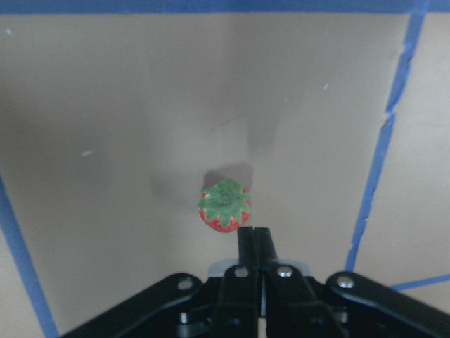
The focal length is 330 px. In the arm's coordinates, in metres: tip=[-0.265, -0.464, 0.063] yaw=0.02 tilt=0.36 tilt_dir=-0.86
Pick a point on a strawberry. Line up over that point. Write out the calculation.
Strawberry: at (225, 207)
Spot straight below the gripper: (230, 192)
Offset right in the picture ~ -0.005 m
Offset up in the picture ~ -0.007 m
Picture right, in the arm's axes = (cos(yaw), sin(yaw)) = (cos(0.02), sin(0.02)) = (1.000, 0.020)
Picture up, in the arm's axes = (-sin(yaw), cos(yaw)) = (-0.020, 1.000)
Move = offset right * picture right + offset up * picture up = -0.005 * (1.000, 0.020) + (-0.007) * (-0.020, 1.000) = (-0.005, -0.007) m
New position = tip + move = (-0.265, -0.464) + (-0.005, -0.007) = (-0.270, -0.471) m
Length of the move = sqrt((-0.005)**2 + (-0.007)**2) = 0.009 m
Lined up already (within 0.02 m)? 0.009 < 0.02, so yes
